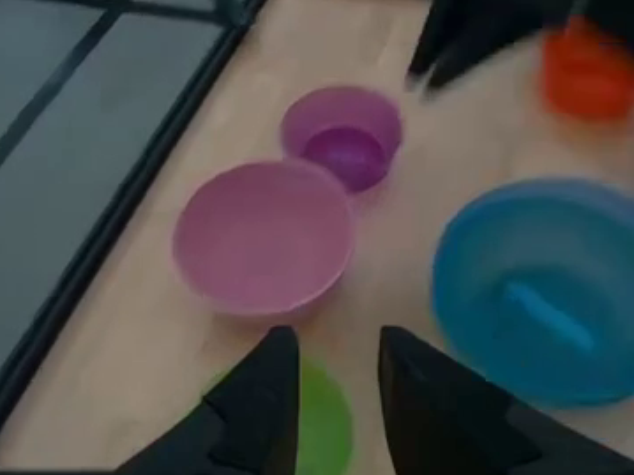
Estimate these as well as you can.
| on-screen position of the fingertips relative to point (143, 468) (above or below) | above |
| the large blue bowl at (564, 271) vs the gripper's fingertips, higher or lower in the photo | higher |
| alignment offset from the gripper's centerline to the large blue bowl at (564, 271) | 204 mm right, then 112 mm down |
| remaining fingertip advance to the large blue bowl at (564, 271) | 324 mm |
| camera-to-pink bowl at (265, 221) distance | 520 mm |
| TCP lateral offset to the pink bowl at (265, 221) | 36 mm left |
